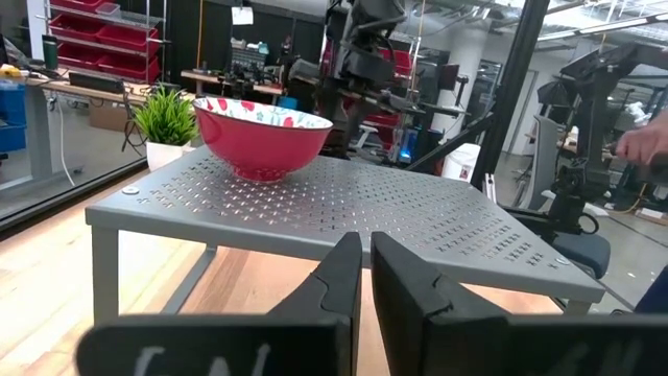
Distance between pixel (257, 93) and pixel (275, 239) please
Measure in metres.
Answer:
3.599 m
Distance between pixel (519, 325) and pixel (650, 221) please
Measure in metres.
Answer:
5.380 m
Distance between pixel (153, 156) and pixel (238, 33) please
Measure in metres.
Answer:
3.349 m
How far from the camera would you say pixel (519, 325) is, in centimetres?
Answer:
3.6 cm
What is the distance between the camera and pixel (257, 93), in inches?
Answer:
139.5 in
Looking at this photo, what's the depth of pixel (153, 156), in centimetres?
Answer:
64.8 cm
